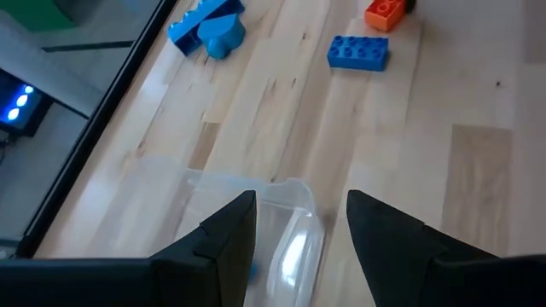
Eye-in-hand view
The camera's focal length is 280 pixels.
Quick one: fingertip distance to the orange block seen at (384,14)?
0.306 metres from the fingertips.
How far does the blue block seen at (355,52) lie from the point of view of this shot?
0.318 metres.
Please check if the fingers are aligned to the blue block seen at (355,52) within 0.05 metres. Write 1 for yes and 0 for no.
0
